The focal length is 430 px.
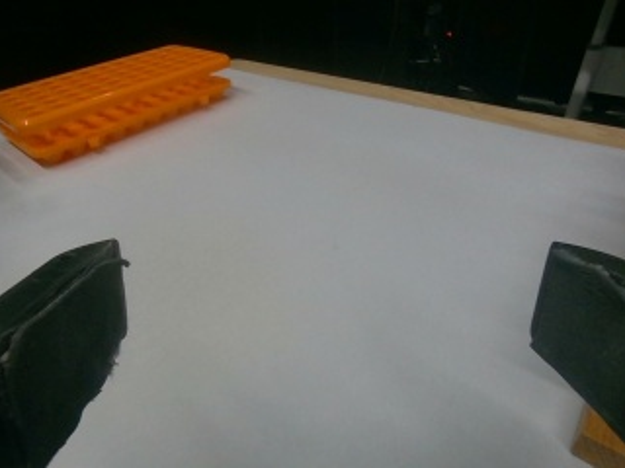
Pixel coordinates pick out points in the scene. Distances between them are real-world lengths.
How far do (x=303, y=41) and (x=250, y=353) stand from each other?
5.218 feet

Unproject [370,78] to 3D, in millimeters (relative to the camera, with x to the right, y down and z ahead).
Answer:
(213, -582, 1606)

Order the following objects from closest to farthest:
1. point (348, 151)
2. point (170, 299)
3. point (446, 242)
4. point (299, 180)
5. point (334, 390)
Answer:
1. point (334, 390)
2. point (170, 299)
3. point (446, 242)
4. point (299, 180)
5. point (348, 151)

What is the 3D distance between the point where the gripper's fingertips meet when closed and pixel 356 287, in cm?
13.7

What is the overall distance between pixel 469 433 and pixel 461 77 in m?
2.102

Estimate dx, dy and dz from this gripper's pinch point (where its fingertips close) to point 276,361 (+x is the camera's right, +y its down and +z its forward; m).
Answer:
(-0.019, 0.056, 0.093)

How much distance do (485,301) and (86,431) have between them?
0.673 ft

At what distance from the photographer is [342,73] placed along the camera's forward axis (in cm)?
161.6

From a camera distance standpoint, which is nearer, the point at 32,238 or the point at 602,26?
the point at 32,238

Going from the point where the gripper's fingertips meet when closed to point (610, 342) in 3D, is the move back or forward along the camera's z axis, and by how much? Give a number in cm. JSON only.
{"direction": "back", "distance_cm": 3.9}

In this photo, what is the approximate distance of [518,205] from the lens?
0.304 meters

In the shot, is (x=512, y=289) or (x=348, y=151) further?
(x=348, y=151)

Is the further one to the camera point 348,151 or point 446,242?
point 348,151

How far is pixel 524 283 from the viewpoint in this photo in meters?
0.243

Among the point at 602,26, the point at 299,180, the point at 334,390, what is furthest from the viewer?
the point at 602,26

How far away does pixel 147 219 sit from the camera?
1.012ft

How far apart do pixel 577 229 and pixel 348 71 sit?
4.789ft

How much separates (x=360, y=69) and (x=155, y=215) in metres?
1.447

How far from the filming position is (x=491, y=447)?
0.563 feet

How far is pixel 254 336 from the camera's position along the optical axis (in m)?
0.219

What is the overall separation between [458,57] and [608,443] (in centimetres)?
206.0

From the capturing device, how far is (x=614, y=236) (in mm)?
274

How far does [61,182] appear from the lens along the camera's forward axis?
36.0 centimetres

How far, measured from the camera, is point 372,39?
1537mm

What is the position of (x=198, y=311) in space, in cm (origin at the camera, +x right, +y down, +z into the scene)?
(-6.4, 4.3, 23.4)

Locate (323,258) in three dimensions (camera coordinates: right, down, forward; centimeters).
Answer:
(0.6, 1.5, 26.7)

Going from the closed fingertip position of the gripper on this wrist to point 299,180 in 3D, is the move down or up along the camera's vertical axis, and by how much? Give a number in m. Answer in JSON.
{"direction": "up", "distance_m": 0.050}
